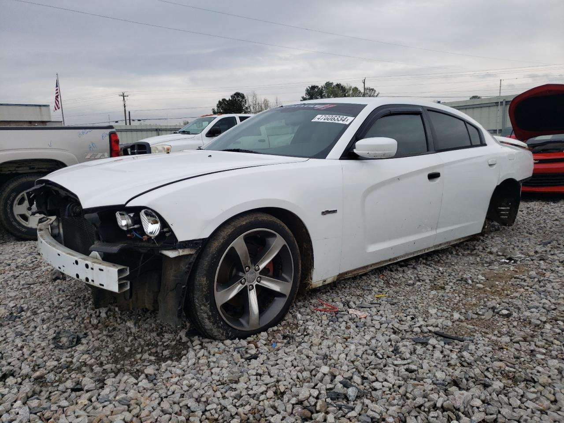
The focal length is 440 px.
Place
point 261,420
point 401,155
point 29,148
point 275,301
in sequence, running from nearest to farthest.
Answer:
point 261,420 → point 275,301 → point 401,155 → point 29,148

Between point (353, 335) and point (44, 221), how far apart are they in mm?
2446

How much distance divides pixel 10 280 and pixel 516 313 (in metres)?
4.30

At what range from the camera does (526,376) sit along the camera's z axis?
2.46 m

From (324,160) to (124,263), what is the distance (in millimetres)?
1541

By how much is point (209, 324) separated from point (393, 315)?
140cm

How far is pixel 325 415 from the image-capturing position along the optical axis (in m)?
2.19

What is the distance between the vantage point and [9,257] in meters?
4.82

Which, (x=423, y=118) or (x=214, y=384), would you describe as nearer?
(x=214, y=384)

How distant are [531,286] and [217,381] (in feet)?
9.42

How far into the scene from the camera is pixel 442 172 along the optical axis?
3.98 m

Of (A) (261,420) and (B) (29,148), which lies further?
(B) (29,148)

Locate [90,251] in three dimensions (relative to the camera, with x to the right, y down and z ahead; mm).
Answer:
(-1096, 231, 2547)

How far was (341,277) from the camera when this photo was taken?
3422 mm

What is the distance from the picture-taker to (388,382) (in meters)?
2.44

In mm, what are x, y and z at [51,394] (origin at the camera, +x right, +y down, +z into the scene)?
(-1228, 974, 2367)

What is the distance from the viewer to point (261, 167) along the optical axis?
9.59 ft

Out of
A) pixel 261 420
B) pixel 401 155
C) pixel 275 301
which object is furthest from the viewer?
pixel 401 155

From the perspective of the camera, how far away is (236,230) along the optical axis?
2.65 m

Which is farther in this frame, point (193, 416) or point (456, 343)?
point (456, 343)

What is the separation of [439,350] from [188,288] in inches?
62.5

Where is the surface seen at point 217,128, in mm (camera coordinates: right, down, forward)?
(-1640, -2095, 11195)

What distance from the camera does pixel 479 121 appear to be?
1988cm
